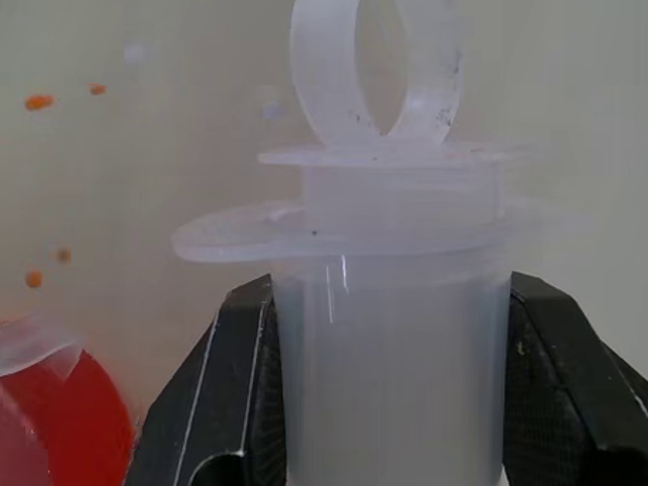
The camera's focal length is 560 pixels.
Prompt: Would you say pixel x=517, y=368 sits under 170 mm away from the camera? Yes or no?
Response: yes

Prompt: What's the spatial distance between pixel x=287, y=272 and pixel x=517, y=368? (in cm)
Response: 3.3 cm

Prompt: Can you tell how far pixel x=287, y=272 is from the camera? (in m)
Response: 0.079 m

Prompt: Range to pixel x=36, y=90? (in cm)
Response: 14.7 cm

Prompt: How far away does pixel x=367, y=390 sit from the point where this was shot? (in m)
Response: 0.075 m

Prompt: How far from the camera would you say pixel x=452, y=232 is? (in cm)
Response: 7.4 cm

